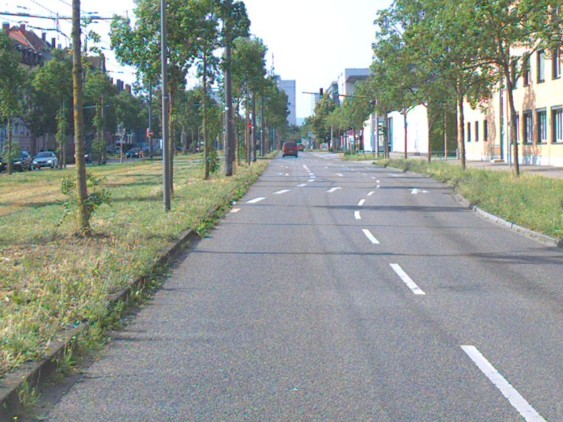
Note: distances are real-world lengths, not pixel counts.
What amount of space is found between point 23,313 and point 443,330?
3.58 meters

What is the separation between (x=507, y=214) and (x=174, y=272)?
11.5m

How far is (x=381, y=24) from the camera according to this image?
55185 millimetres

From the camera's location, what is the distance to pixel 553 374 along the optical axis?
7572 mm

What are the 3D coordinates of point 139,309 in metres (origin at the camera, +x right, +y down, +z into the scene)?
(-1.36, 0.89, 10.45)

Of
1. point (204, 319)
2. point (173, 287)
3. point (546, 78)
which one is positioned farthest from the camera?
point (546, 78)

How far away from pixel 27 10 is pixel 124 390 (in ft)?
140

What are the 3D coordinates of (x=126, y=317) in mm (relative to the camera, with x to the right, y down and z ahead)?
(-1390, 909, 9763)

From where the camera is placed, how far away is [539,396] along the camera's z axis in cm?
693

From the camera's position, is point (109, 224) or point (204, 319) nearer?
point (204, 319)

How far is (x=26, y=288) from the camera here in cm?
1079

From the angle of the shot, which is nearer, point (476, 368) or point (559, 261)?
point (476, 368)

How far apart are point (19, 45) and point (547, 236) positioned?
41466 mm

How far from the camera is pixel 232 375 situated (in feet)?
24.2

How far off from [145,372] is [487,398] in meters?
2.35

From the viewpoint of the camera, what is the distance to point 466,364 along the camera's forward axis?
7932 mm

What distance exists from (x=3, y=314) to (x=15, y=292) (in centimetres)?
186

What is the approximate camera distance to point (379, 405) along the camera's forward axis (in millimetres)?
6696

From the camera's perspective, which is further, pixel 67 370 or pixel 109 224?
pixel 109 224

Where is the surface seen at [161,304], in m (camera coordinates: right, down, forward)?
(-1.18, 0.88, 10.80)

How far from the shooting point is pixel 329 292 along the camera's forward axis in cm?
1176

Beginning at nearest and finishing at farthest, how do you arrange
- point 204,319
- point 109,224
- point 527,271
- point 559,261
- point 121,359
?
1. point 121,359
2. point 204,319
3. point 527,271
4. point 559,261
5. point 109,224

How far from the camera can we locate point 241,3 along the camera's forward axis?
136 ft
